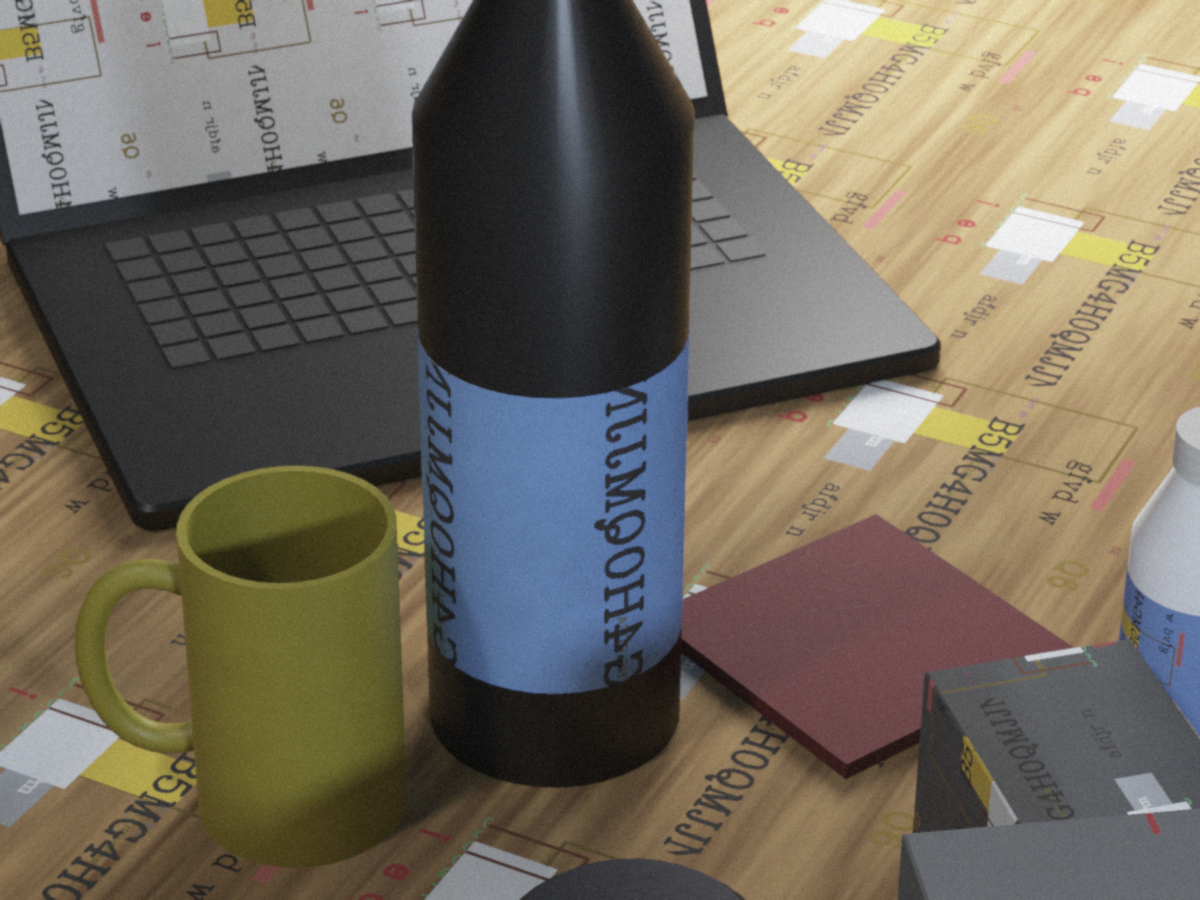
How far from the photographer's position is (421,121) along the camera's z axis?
959 millimetres

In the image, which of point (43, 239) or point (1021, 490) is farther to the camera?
point (43, 239)

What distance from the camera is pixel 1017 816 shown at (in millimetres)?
933

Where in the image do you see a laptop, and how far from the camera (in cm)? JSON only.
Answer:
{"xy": [289, 236], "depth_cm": 135.9}

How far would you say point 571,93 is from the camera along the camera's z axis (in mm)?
933

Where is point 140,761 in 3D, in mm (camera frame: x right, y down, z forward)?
(-157, 107, 1071)

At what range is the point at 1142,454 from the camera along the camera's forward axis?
123.9 cm

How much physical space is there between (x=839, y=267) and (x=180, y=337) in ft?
0.926

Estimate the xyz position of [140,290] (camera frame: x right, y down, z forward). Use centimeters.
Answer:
(-19.4, -6.7, 131.8)

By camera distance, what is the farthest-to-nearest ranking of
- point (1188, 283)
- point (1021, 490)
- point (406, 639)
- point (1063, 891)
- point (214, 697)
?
point (1188, 283)
point (1021, 490)
point (406, 639)
point (214, 697)
point (1063, 891)

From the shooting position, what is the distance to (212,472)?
3.944ft

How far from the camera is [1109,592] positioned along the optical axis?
1.159m

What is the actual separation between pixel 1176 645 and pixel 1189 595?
0.067ft

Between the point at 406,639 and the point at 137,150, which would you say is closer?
the point at 406,639

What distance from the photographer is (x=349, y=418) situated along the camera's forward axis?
1236 millimetres

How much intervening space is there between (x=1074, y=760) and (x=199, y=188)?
0.576m

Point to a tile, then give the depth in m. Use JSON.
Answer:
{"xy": [851, 639], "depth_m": 1.122}

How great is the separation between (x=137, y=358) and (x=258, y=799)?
1.025 ft

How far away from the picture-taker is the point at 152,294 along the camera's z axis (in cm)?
131.6
